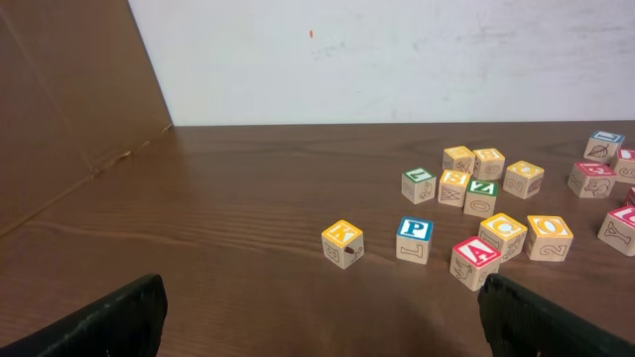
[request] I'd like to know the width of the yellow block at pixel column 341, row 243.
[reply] I'd put it at 0.043 m.
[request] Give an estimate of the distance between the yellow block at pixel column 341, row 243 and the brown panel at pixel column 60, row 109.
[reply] Straight line: 0.486 m.
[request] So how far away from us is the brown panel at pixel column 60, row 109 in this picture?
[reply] Around 0.487 m.
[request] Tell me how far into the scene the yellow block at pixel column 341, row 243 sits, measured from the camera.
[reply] I'd estimate 0.302 m.
